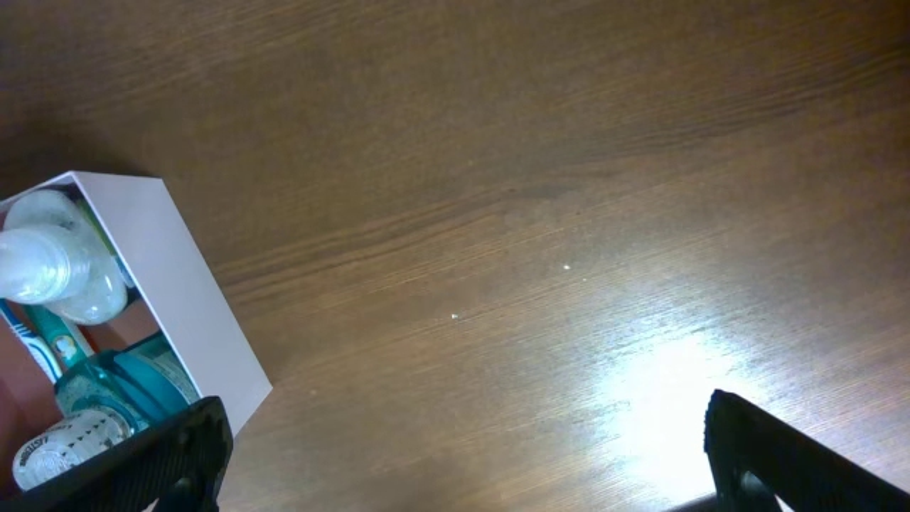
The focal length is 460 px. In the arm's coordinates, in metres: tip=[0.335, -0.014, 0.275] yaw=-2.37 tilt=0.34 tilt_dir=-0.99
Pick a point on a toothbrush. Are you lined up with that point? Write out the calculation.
Toothbrush: pixel (39, 350)
Where the gripper would land: (429, 262)
Error right in the image ≈ -0.295 m
Error up in the image ≈ -0.063 m
Image right, in the arm's axes = (cos(yaw), sin(yaw)) = (cos(-2.37), sin(-2.37)) = (-0.717, -0.697)
Image up, in the arm's axes = (-sin(yaw), cos(yaw)) = (0.697, -0.717)
Move = error right × image right + error up × image up = -0.295 × (-0.717, -0.697) + (-0.063) × (0.697, -0.717) = (0.168, 0.251) m
Goal = tip + move = (0.335, -0.014) + (0.168, 0.251) = (0.503, 0.237) m
Distance to move = √(0.168² + 0.251²) = 0.302 m
Lined up (within 0.02 m)? 0.302 ≥ 0.02, so no
